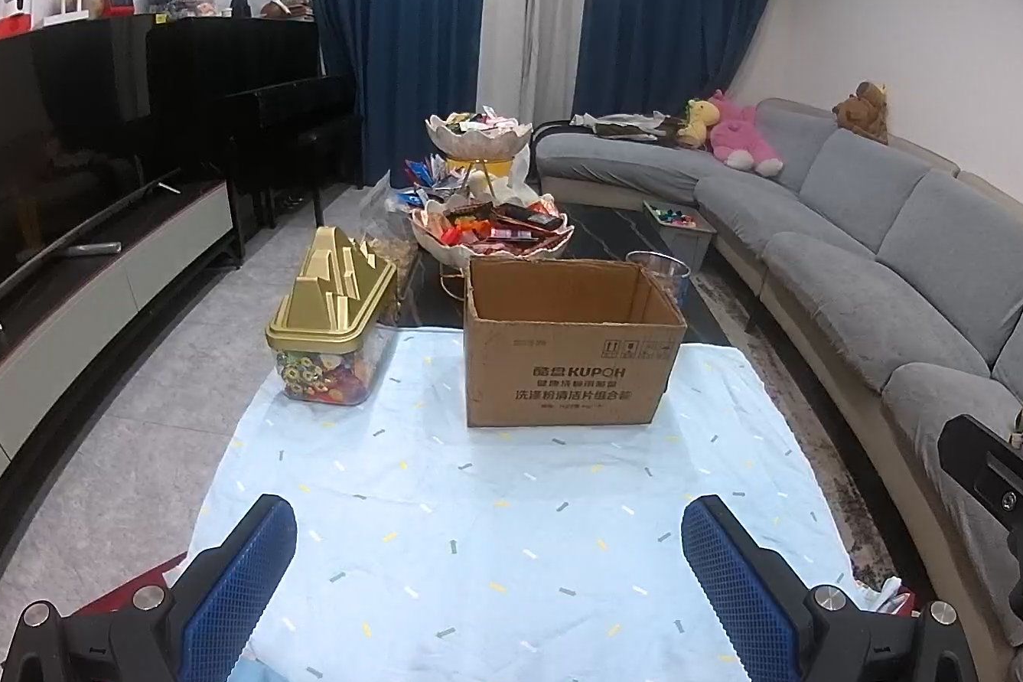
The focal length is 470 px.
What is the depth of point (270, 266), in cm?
177.7
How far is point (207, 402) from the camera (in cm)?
112.3
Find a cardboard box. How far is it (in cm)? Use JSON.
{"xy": [564, 340], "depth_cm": 47.2}
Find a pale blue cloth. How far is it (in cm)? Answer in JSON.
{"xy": [445, 602], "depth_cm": 37.1}
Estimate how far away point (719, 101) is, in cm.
225.6
